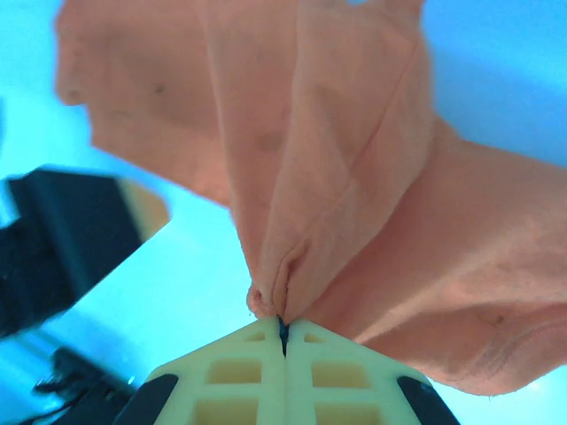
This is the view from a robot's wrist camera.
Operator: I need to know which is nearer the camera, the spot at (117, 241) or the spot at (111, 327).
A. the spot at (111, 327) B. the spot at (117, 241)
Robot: B
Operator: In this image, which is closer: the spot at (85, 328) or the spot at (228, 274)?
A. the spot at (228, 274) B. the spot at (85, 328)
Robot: A
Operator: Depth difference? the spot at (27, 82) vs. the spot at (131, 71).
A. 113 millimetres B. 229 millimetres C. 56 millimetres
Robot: C
